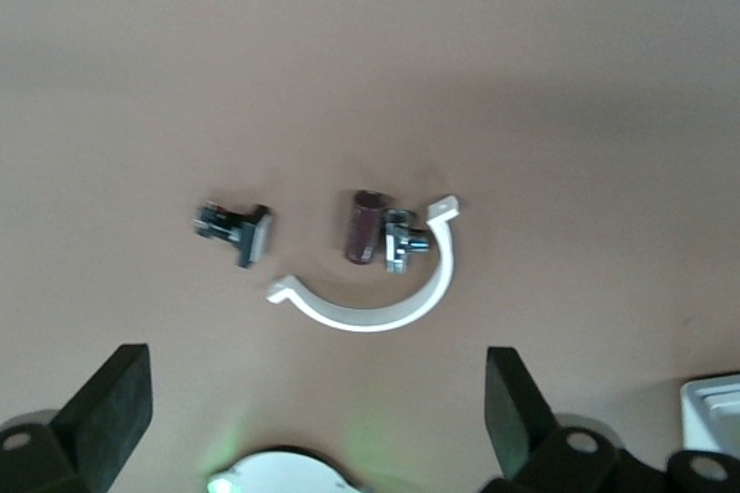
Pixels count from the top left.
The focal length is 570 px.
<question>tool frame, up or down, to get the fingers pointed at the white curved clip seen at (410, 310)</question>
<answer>Down.</answer>
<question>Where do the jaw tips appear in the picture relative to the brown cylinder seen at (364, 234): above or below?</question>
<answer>Below.</answer>
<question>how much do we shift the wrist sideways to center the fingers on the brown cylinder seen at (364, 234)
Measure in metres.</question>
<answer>0.019 m right.</answer>
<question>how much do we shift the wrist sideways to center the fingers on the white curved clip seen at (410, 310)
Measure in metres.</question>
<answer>0.063 m right.</answer>
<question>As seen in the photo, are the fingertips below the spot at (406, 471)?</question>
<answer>No.</answer>
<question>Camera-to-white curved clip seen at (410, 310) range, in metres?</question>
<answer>0.541 m.</answer>
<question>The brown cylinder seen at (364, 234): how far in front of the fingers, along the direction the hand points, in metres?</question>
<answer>0.331 m.</answer>
